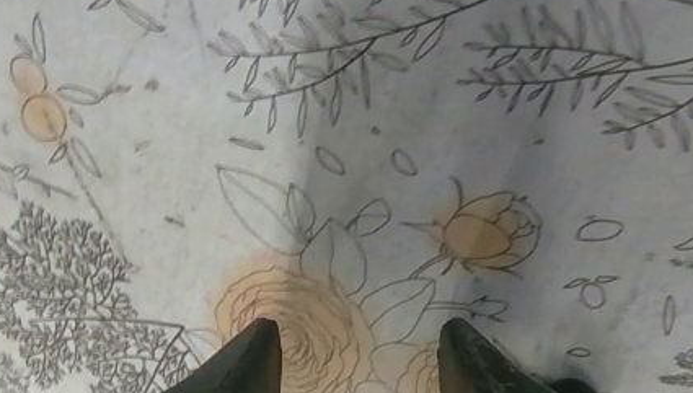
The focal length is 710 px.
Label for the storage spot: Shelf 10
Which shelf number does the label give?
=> Shelf 10
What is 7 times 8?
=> 56
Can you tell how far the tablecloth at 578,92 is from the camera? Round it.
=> Roughly 13 centimeters.
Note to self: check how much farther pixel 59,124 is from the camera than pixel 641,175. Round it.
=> Roughly 4 centimeters.
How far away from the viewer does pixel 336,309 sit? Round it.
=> Roughly 16 centimeters.
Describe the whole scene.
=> A pale grey-white surface is covered with dark line drawings of flowers, leaves and sprigs, with soft orange patches on some of the blooms. Two dark gripper fingers reach in from the bottom edge. Part of a rounded black shape shows at the bottom, to the right of the fingers.
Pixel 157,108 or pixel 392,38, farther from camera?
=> Pixel 157,108.
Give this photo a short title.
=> Gripper over a floral print
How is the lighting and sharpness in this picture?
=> The light is dim with soft shadows, and the picture is slightly soft.
